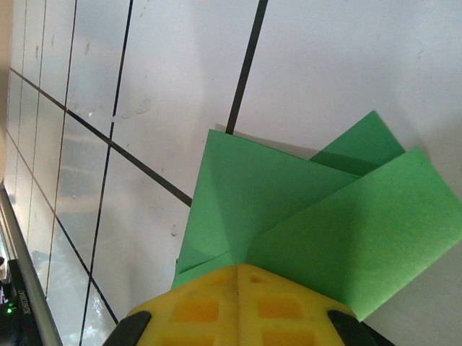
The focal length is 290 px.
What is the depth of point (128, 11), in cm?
15.8
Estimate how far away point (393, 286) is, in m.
0.065
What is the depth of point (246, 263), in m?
0.090
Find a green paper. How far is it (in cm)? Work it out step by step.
Pixel: (354, 248)
Endpoints: (332, 195), (390, 296)
Size in the image = √((390 − 332)² + (296 − 195)²) = 116 px
Real size ≈ 2.7 cm
Depth = focal length × real size ÷ size in the image = 290 × 2.7 ÷ 116 = 6.8 cm
